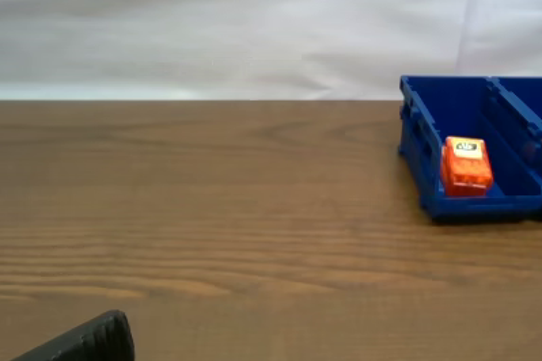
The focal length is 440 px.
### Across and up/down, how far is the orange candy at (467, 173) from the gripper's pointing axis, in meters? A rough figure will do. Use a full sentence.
The alignment correction needed for the orange candy at (467, 173) in gripper coordinates is 0.10 m to the right and 0.09 m down.

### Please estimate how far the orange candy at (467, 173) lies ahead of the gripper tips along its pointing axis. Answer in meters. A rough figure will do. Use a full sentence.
Along the gripper's pointing direction, the orange candy at (467, 173) lies ahead of the fingertips by 0.28 m.

